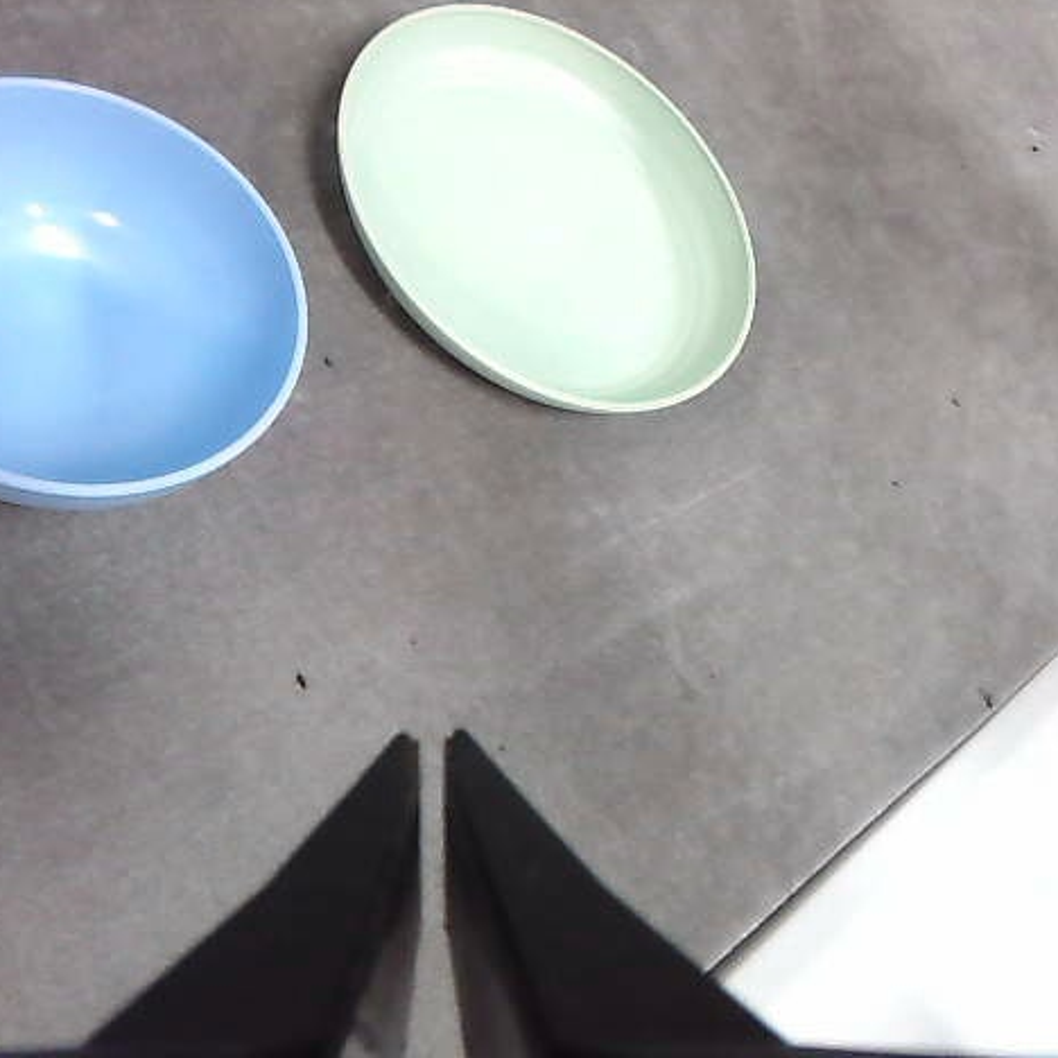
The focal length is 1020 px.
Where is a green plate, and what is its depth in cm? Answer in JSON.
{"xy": [550, 220], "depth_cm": 45.4}
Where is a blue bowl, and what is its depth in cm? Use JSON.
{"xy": [53, 295], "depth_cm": 33.3}
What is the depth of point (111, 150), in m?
0.327
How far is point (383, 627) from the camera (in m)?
0.354
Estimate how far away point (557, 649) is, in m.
0.380
